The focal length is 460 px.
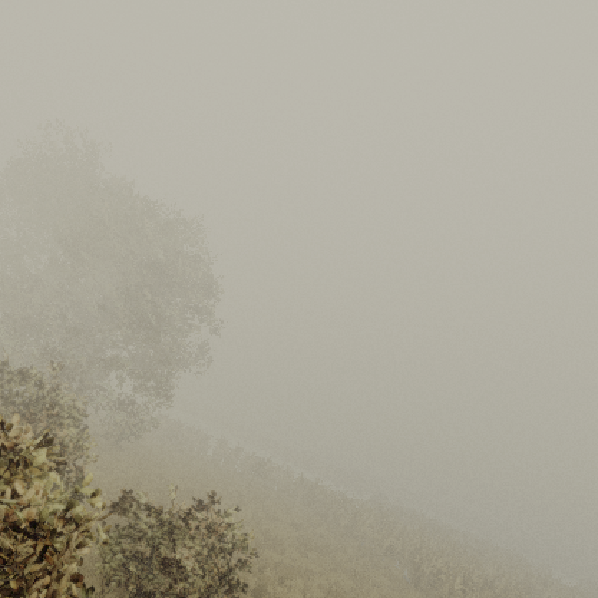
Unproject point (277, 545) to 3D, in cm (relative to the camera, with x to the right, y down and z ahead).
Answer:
(-81, 919, 1614)

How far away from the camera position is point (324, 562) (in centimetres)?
1633

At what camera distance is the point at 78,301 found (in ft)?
76.2

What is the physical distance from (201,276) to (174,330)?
4237 millimetres

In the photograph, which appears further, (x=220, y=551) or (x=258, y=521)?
(x=258, y=521)

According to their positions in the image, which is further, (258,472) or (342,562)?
(258,472)

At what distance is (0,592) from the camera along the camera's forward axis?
407 cm

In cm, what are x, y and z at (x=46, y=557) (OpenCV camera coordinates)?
(-213, 218, 356)

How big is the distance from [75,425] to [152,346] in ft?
37.4

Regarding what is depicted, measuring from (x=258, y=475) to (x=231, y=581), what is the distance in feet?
73.2

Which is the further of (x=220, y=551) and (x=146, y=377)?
(x=146, y=377)

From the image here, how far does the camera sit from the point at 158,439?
29904 mm

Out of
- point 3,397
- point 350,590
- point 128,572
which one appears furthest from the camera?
point 350,590

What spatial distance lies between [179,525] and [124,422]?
13.5 m

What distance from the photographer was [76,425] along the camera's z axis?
10.5 metres

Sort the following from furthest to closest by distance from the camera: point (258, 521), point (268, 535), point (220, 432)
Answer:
1. point (220, 432)
2. point (258, 521)
3. point (268, 535)

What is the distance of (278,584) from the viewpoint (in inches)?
510

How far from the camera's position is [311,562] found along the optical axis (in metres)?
15.7

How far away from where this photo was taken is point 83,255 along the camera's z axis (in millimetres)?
20705

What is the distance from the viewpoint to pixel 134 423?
2099 cm

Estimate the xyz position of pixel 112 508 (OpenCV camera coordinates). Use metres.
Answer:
(-3.45, 3.89, 7.94)

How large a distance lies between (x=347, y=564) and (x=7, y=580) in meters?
16.5
